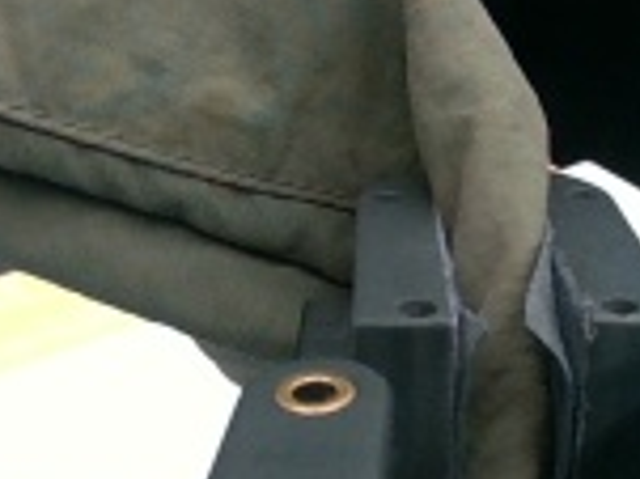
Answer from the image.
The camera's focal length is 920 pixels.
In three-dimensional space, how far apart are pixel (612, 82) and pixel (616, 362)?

approx 1.425 m

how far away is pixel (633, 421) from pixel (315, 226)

Close to 0.057 m.

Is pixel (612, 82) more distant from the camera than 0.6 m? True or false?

true

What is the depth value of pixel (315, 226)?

It's about 0.127 m away.

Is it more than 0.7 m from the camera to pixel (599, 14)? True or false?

true

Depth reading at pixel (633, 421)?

The camera is 0.081 m from pixel (633, 421).

